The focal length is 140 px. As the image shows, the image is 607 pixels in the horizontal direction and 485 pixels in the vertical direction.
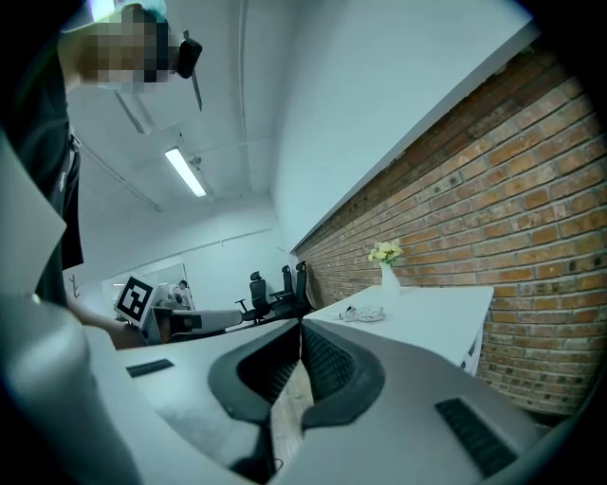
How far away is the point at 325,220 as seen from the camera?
138.0cm

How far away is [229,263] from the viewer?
9.217 ft

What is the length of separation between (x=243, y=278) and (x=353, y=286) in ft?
7.59

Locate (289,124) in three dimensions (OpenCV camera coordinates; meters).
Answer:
(-0.153, -1.307, 1.283)

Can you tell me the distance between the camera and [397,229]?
0.72 metres

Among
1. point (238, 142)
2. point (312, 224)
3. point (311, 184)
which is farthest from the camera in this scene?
point (238, 142)

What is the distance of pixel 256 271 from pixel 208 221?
161.0 centimetres

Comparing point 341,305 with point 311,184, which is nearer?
point 341,305

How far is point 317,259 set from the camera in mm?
1998

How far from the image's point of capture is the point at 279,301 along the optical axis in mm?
2503

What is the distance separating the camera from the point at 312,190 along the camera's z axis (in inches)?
50.68

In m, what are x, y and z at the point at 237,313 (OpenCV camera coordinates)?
(-0.104, 0.107, 0.201)

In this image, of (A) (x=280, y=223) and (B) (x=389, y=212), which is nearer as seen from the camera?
(B) (x=389, y=212)

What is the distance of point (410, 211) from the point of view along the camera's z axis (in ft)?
2.04

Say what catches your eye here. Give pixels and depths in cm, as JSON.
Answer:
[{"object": "umbrella", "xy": [362, 314], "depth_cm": 54.7}]

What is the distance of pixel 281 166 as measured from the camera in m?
1.95

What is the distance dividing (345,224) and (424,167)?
2.479 feet

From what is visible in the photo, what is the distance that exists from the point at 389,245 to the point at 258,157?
246.2 centimetres
